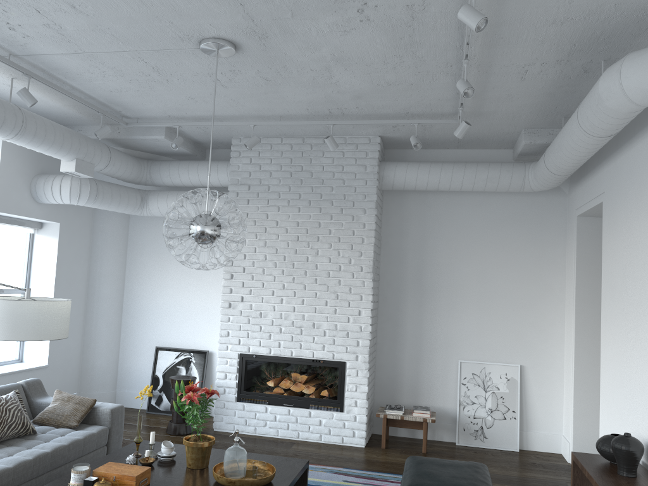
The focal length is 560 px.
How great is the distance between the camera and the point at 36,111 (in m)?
5.70

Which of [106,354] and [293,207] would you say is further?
[106,354]

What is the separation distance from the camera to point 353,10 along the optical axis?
3273 millimetres

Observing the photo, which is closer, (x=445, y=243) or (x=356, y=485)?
(x=356, y=485)

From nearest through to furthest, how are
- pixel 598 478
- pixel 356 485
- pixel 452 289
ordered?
pixel 598 478
pixel 356 485
pixel 452 289

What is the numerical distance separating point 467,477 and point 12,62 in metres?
4.35

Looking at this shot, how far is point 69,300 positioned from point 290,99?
2689mm

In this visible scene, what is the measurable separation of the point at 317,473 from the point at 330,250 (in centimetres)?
220

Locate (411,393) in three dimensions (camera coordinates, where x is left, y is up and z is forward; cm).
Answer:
(-96, -166, 621)

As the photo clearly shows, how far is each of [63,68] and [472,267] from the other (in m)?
4.41

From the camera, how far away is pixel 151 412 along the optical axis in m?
6.64

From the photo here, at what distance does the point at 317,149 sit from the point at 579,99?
2.62m

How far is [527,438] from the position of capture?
5916mm

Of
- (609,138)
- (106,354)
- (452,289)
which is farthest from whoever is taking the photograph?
(106,354)

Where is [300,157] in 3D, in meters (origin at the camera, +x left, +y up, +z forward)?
(0.26, 0.93, 6.10)

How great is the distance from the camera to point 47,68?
14.6 feet

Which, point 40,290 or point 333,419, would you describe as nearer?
point 333,419

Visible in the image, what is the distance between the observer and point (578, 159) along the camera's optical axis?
14.3ft

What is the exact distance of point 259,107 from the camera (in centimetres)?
518

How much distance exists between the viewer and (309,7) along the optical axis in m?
3.27

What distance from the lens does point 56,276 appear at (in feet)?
20.6

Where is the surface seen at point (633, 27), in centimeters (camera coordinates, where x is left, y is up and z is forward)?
(-182, 127, 330)

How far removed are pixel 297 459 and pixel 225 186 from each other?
349 centimetres
